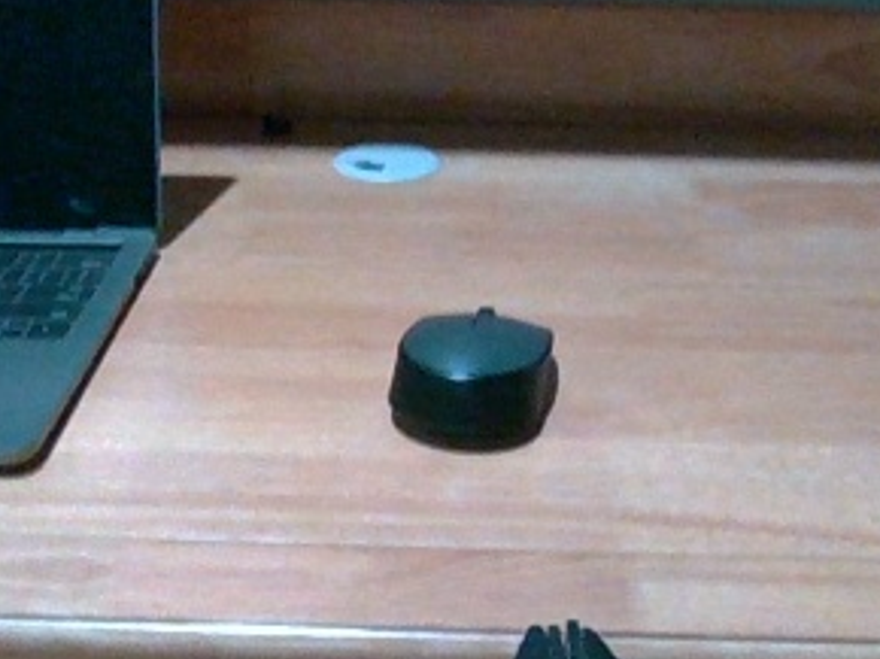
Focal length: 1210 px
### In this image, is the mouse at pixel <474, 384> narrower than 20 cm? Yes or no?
yes

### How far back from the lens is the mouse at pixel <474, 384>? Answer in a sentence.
In camera coordinates, the mouse at pixel <474, 384> has a depth of 437 mm.

